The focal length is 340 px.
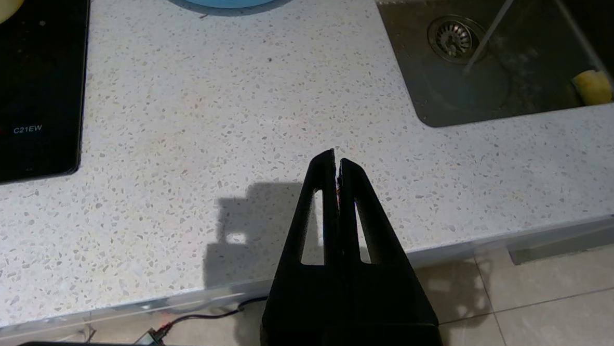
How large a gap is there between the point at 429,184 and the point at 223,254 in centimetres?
16.9

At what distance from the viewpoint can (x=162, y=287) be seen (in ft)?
0.734

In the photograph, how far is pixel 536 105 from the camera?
1.932 feet

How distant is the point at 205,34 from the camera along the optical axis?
309 millimetres

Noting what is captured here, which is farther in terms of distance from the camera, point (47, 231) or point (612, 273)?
point (612, 273)

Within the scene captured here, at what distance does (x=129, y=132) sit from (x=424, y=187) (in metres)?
0.239

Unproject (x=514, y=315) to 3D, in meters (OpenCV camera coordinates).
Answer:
(0.621, 0.428, 1.006)

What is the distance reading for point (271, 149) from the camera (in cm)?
27.0

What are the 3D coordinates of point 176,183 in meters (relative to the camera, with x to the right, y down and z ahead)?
(-0.099, 0.008, 0.252)

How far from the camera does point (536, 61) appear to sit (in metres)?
0.621

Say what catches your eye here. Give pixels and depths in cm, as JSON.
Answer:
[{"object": "hob", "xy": [24, 91], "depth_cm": 26.7}]

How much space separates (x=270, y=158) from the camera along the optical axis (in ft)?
0.875

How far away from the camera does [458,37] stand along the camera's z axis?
24.82 inches

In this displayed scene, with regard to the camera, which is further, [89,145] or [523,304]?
[523,304]

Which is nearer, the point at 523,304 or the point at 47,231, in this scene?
the point at 47,231

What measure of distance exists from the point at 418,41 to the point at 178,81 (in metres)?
0.484

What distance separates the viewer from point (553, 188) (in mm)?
280

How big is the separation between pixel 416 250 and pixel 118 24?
0.323 m
